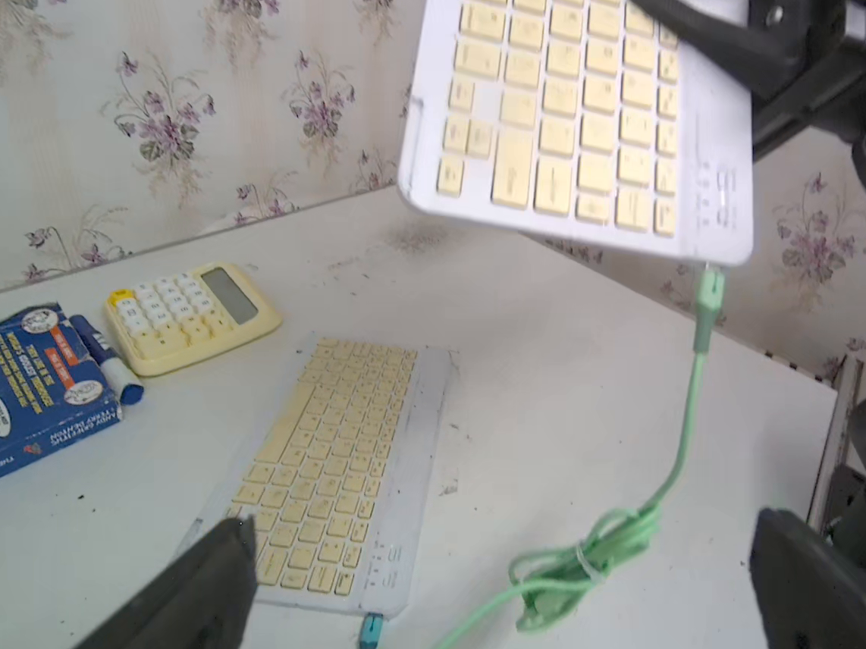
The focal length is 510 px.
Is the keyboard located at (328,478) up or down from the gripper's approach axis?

down

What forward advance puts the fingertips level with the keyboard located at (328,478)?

20.7 cm

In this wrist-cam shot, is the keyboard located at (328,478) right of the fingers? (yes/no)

no

